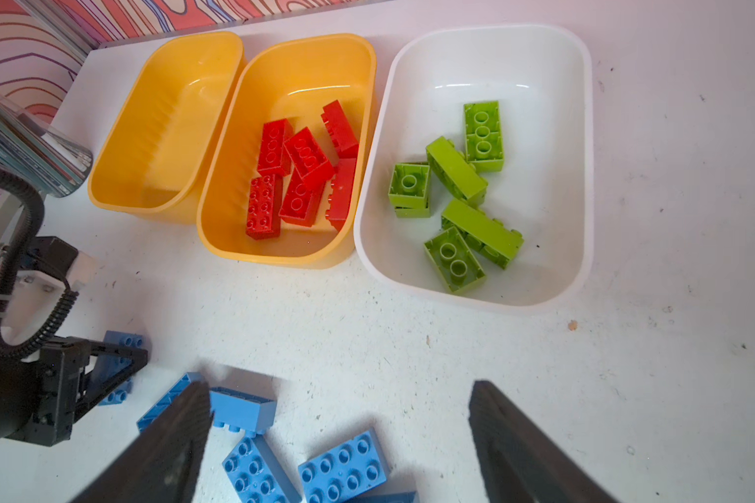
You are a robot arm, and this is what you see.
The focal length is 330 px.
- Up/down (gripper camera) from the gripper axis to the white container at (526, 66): up
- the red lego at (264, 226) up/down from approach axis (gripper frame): down: 3.2 in
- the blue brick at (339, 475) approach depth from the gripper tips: 3.0 in
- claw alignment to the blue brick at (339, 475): right: 0.2 in, then down: 7.6 in
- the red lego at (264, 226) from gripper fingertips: 10.4 in
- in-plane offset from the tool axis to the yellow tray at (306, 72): left: 1.2 in, then up: 1.8 in
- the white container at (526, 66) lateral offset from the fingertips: right: 7.5 in
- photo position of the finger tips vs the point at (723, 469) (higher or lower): higher
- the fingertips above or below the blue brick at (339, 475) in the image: above
